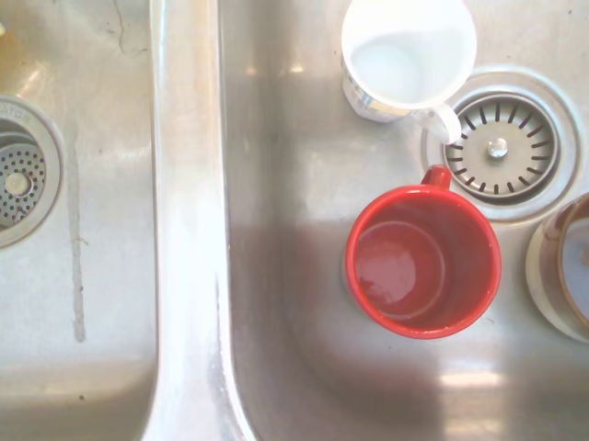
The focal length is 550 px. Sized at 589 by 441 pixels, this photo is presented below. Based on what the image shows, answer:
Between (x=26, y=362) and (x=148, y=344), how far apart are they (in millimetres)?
90

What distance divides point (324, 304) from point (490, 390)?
13.5cm

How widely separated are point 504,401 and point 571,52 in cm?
26.4

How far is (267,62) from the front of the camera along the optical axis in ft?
1.371

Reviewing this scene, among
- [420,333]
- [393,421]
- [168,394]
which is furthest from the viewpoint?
[393,421]

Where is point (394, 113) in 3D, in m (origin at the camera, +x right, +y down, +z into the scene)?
(0.060, -0.072, 0.359)

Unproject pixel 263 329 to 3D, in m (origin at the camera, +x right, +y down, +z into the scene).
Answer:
(-0.021, 0.057, 0.297)

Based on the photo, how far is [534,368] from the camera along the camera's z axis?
0.405m

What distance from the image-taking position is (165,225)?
22.1 centimetres

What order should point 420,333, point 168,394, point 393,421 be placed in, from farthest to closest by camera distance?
point 393,421 > point 420,333 > point 168,394

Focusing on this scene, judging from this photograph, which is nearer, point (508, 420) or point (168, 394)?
point (168, 394)

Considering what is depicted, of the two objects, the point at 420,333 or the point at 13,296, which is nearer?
the point at 420,333

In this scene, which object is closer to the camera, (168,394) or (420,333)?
(168,394)

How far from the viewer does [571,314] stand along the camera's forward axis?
349 mm

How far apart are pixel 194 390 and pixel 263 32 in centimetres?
29.3

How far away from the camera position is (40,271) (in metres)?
0.414

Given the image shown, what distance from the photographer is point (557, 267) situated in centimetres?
34.9

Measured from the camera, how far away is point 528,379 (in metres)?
0.404

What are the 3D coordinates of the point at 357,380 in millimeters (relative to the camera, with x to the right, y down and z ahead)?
(40, 115, 404)

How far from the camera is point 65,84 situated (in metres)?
0.421

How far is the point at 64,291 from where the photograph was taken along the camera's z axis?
1.355ft

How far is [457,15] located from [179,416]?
28.3cm

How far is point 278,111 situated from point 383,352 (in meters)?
0.196
